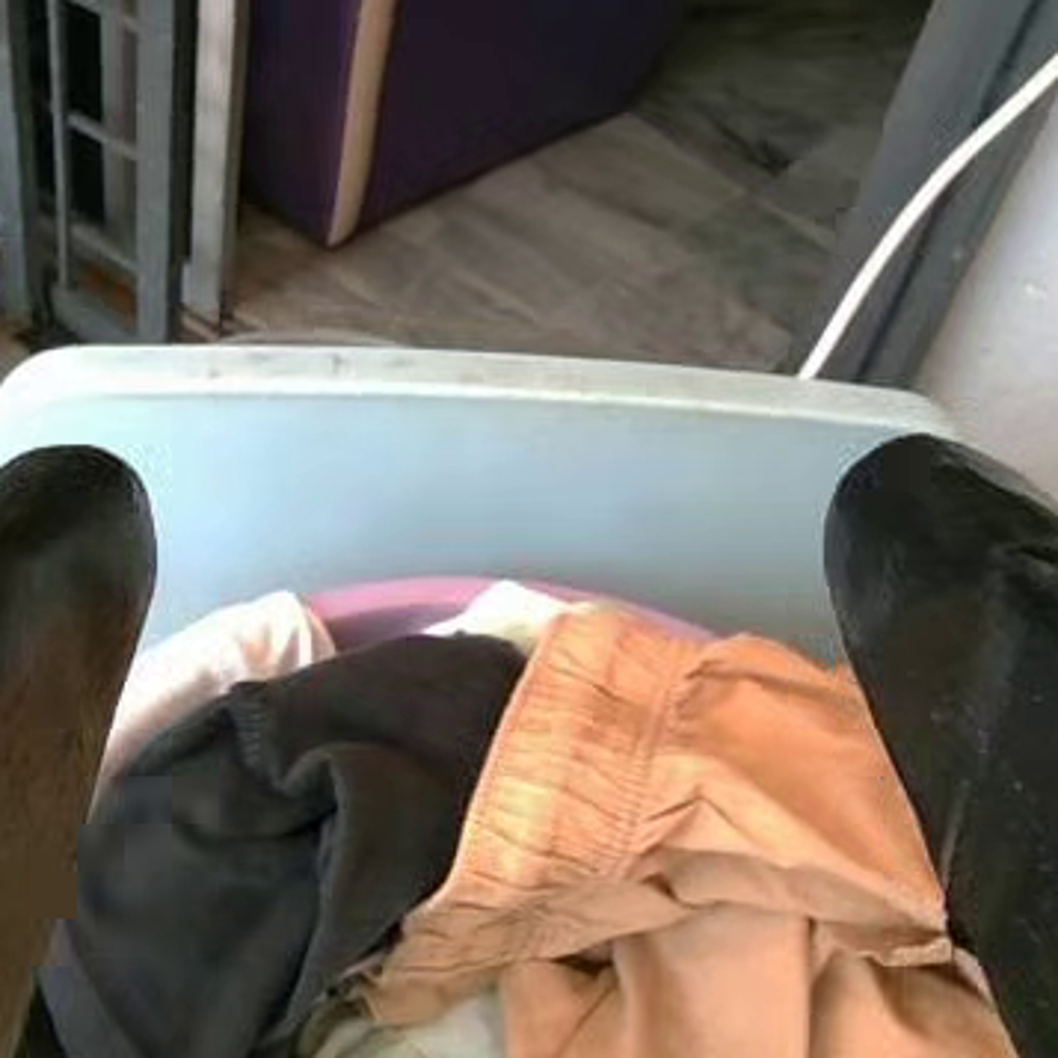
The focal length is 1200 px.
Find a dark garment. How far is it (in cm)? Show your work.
Pixel: (268, 843)
Endpoints: (134, 768), (363, 956)
Span in the image = √((363 − 134)² + (956 − 768)²) = 296 px
Actual span ≈ 6.7 cm
Depth = focal length × actual span / span in the image = 1200 × 6.7 / 296 = 27.2 cm
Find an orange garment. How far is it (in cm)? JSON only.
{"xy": [694, 890], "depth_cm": 29.4}
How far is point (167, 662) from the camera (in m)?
0.361
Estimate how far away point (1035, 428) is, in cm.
80.8
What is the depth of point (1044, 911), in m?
0.072
